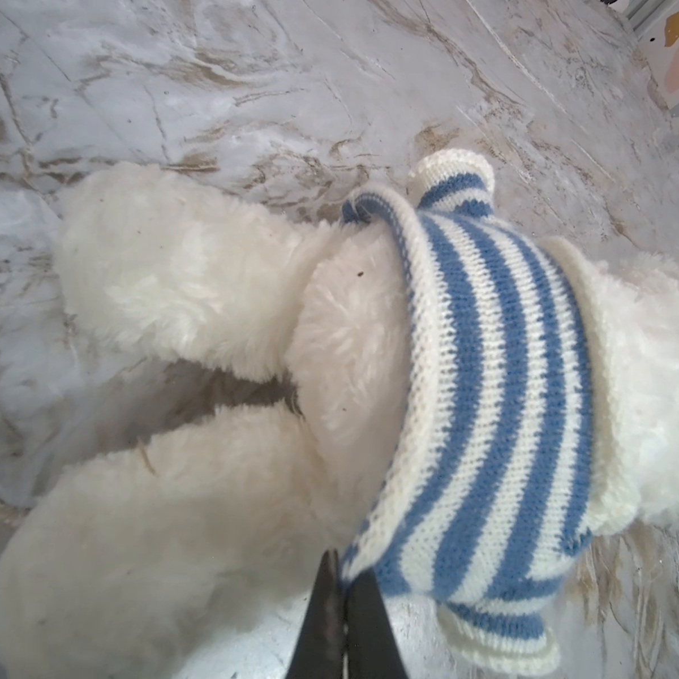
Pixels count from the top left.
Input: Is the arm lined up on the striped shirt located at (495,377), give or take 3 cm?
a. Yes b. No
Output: b.
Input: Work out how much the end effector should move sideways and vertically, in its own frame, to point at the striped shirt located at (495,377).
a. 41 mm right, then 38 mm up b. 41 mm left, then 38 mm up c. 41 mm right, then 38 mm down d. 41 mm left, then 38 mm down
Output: a.
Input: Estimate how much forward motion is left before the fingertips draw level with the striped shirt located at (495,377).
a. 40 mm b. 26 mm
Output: b.
